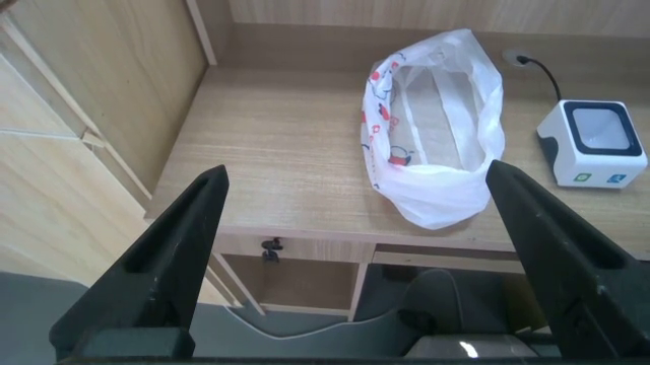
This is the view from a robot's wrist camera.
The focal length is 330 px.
Is the bag's width bigger than 34 cm?
(A) No
(B) Yes
(A) No
Work out how far the scanner is from the bag.
(A) 35.9 cm
(B) 20.8 cm
(B) 20.8 cm
